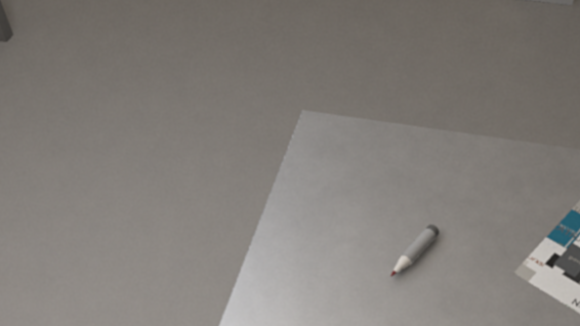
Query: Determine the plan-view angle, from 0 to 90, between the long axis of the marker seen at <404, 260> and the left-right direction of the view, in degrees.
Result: approx. 49°
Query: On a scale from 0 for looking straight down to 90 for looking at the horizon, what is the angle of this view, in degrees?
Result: approx. 47°
